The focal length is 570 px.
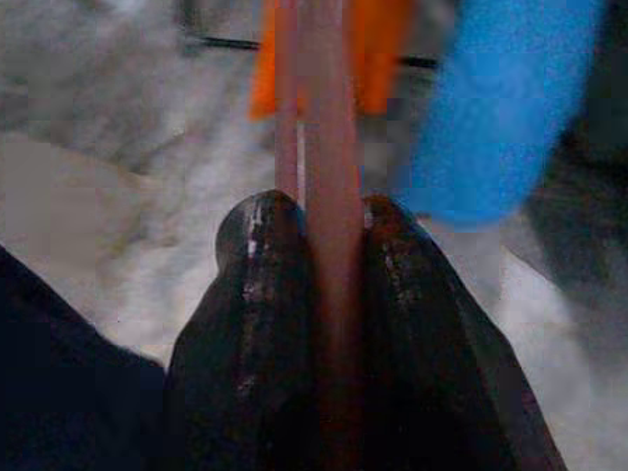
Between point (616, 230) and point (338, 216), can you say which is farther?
point (616, 230)

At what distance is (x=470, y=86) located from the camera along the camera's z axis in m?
0.692

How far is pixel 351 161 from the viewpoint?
88mm

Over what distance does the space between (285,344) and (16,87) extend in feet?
3.934

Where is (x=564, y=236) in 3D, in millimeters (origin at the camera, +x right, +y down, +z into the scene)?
(433, 0, 1013)

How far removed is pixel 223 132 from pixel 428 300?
40.55 inches

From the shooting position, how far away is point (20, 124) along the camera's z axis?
1.007 metres

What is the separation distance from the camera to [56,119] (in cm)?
102.5

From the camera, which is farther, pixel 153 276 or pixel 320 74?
pixel 153 276

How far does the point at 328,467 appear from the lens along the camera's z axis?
0.068 metres

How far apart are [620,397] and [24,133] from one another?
106.8 cm

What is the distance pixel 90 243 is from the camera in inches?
34.65

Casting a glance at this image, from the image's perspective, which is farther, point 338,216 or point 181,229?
point 181,229

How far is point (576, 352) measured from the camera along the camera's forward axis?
2.932 ft

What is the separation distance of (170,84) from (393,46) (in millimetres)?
500

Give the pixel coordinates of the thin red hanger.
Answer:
[320,84]

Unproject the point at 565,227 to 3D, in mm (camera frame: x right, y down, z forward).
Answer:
(441, -15, 1026)

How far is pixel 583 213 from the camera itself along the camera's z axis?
1050mm
